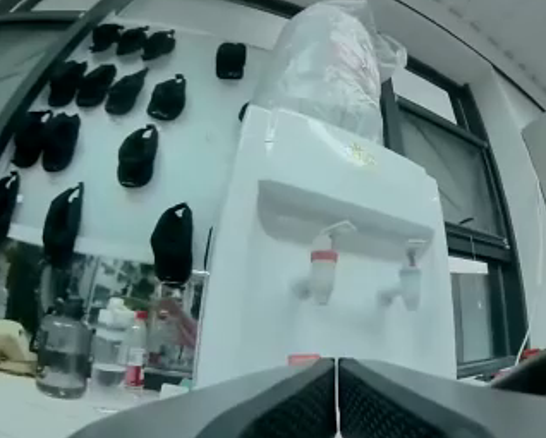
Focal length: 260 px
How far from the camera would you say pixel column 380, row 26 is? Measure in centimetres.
153.5
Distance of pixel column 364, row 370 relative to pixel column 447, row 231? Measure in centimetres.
127.1
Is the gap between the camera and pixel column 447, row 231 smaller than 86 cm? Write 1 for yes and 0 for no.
0
